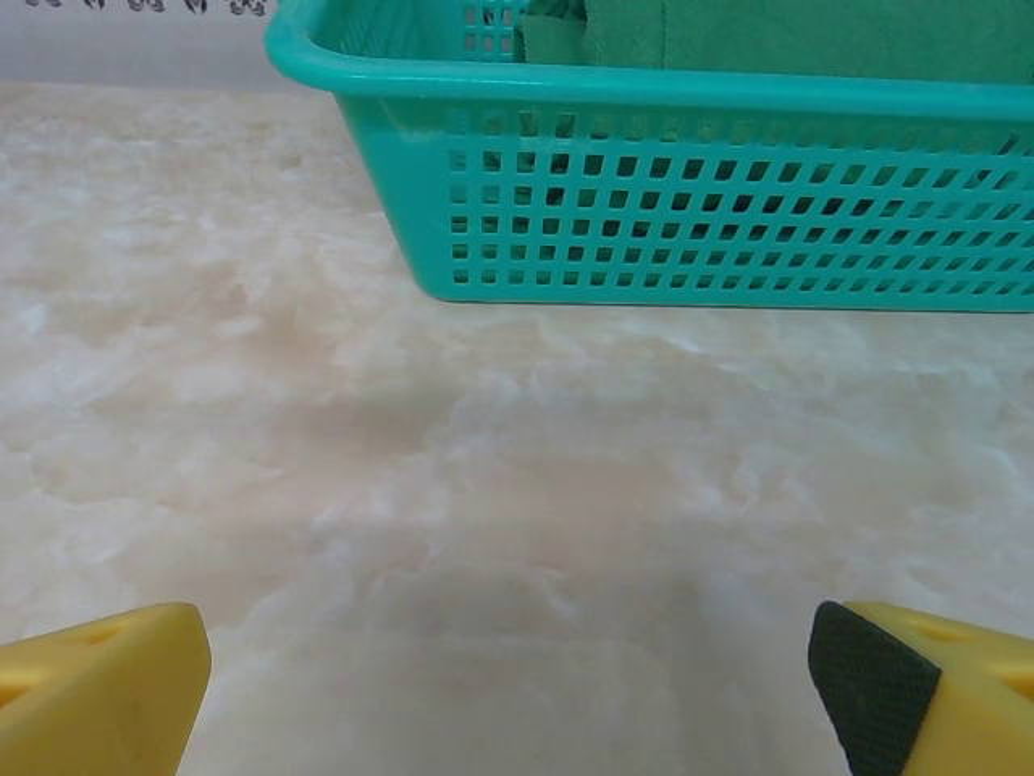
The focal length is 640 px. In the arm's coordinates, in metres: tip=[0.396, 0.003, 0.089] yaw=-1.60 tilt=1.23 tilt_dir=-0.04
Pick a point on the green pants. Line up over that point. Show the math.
Green pants: pixel (776, 33)
Where the gripper would land: below the image
Error right in the image ≈ 0.093 m
Error up in the image ≈ 0.213 m
Image right, in the arm's axes = (cos(yaw), sin(yaw)) = (cos(-1.60), sin(-1.60)) = (-0.029, -1.000)
Image up, in the arm's axes = (-sin(yaw), cos(yaw)) = (1.000, -0.029)
Move = error right × image right + error up × image up = 0.093 × (-0.029, -1.000) + 0.213 × (1.000, -0.029) = (0.210, -0.099) m
Goal = tip + move = (0.396, 0.003) + (0.210, -0.099) = (0.606, -0.096) m
Distance to move = √(0.210² + (-0.099)²) = 0.232 m
Lined up already (within 0.02 m)? 0.232 ≥ 0.02, so no
